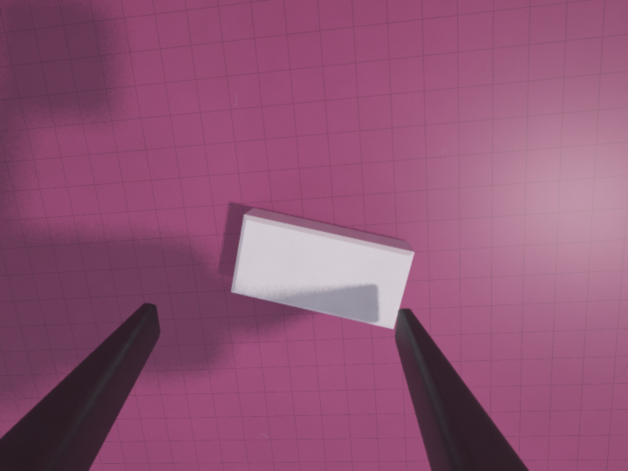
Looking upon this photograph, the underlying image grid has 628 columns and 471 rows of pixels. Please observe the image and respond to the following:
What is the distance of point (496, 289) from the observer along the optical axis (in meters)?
0.166

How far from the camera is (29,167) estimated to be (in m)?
0.172

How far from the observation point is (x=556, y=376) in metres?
0.172

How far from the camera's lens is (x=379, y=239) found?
0.157 metres

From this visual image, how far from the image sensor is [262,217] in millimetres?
152

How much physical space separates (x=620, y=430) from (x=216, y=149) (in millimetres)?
204

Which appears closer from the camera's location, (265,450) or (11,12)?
(11,12)

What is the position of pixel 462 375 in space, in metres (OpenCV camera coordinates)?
(0.063, 0.059, 0.176)

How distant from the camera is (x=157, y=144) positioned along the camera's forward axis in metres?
0.165

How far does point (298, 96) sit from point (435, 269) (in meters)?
0.086

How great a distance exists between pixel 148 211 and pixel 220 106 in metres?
0.052

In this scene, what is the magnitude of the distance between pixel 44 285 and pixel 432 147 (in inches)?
6.85

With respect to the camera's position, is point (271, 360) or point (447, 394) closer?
point (447, 394)

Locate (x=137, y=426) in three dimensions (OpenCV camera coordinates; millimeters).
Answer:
(-83, 89, 196)

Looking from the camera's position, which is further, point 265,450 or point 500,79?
point 265,450

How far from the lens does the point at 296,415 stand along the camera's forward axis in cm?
18.7

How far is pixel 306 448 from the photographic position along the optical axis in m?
0.190
